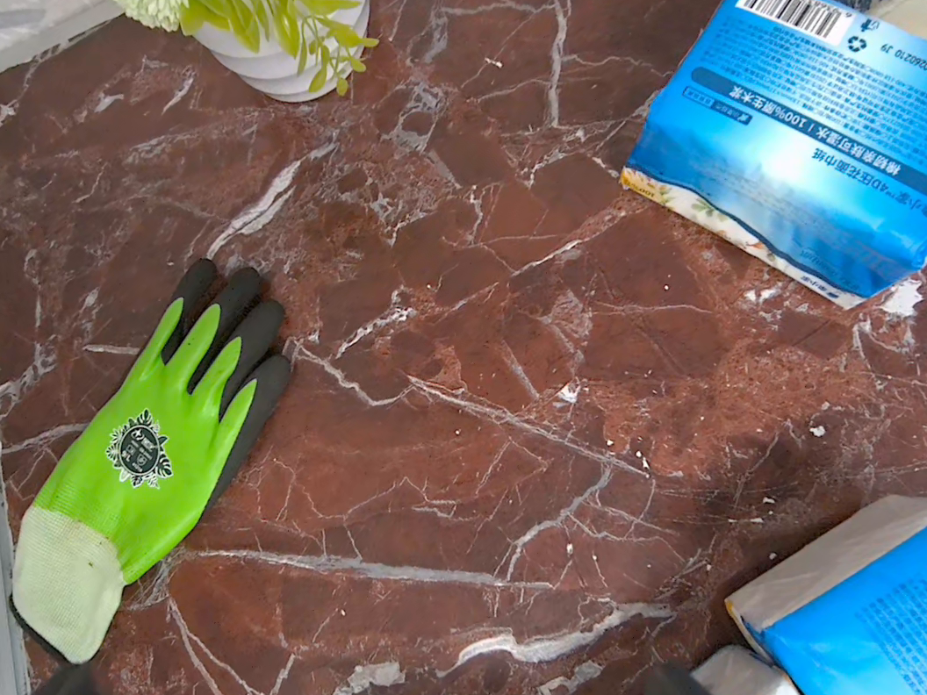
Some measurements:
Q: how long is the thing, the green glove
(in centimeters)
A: 22.8 cm
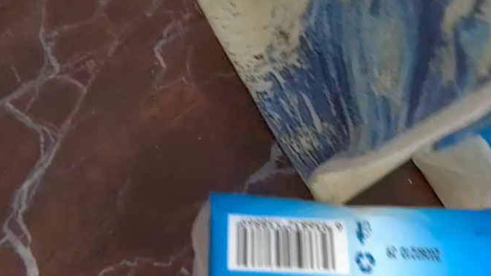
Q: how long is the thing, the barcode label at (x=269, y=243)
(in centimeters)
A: 4.6 cm
